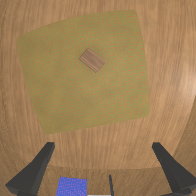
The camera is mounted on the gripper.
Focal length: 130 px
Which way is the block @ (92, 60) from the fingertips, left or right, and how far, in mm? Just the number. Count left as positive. 20
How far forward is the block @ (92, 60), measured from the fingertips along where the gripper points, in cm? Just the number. 21.7
